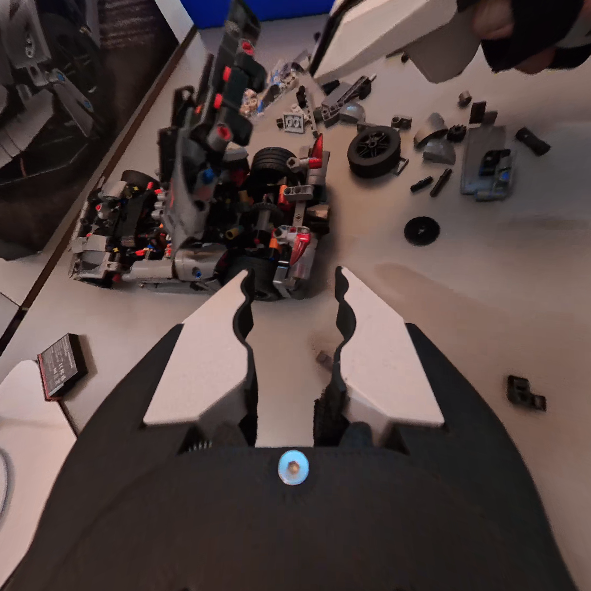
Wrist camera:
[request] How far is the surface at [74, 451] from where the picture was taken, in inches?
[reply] ~2 in
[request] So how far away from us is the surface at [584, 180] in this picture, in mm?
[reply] ~166 mm
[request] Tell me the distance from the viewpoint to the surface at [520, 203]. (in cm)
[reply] ~17 cm
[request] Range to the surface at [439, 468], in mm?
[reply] ~52 mm
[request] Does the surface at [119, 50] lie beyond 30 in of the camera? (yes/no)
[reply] No
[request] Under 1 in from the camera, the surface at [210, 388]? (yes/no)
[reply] No
